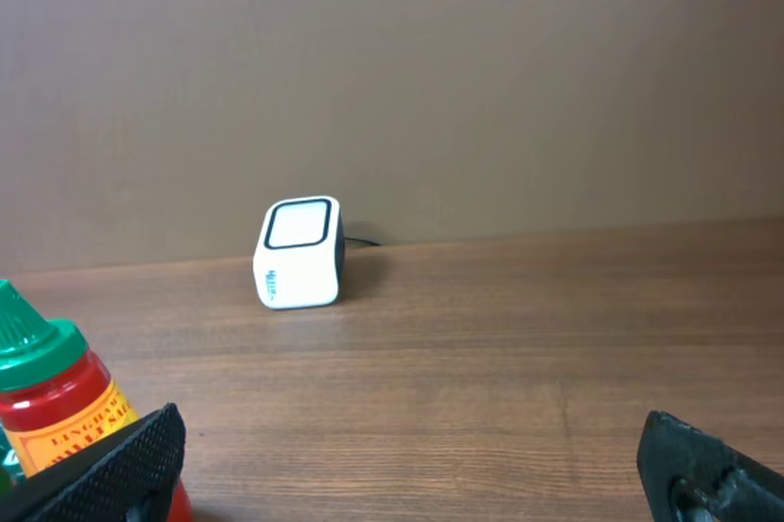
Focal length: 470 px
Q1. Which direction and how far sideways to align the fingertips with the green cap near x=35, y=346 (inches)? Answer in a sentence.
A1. The lateral shift required before the jaws line up with the green cap near x=35, y=346 is 6.5 in left.

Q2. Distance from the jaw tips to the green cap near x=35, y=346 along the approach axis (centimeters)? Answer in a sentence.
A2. In the pointing direction, the distance still to close between the jaws and the green cap near x=35, y=346 is 9.7 cm.

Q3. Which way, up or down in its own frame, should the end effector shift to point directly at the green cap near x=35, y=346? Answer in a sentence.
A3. In gripper coordinates, pointing straight at the green cap near x=35, y=346 requires the gripper to move down.

